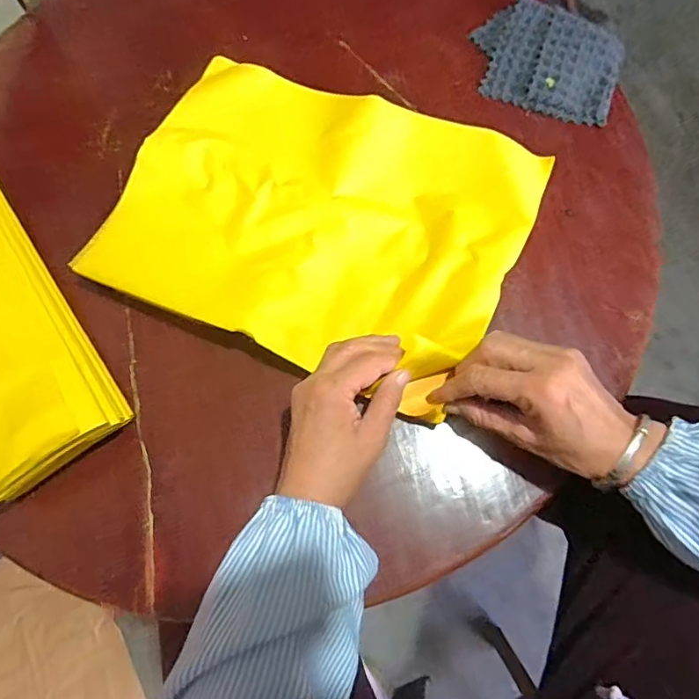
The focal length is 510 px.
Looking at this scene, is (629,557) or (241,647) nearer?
(241,647)

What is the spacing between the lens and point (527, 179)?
0.451 m

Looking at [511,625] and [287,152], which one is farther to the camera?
[511,625]

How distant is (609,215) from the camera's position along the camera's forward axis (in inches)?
18.71

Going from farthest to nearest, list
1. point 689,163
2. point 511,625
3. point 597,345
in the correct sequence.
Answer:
point 689,163
point 511,625
point 597,345

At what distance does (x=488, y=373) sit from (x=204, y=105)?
1.168 feet

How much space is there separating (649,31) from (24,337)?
1.444 meters

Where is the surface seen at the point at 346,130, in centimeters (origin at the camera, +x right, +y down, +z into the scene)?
(-0.3, -20.3, 48.0)

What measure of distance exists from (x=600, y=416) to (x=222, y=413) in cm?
28.4

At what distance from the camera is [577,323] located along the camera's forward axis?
0.448m

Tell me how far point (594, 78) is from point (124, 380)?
53.1cm

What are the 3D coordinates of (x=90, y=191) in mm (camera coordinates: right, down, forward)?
(-262, -160, 514)

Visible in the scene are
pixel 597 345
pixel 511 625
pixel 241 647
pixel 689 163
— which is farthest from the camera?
pixel 689 163

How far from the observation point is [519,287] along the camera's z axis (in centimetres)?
46.2

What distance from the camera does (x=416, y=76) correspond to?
542 mm

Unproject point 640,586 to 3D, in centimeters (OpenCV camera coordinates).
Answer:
(20.9, 17.1, 37.1)

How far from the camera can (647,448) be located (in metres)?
0.344

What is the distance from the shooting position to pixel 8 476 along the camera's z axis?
0.367 m

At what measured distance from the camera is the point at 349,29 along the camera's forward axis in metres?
0.559

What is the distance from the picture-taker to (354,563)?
342mm

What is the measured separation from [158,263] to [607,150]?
1.424 ft

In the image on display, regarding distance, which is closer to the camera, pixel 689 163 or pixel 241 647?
pixel 241 647

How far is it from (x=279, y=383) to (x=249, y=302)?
2.85 inches
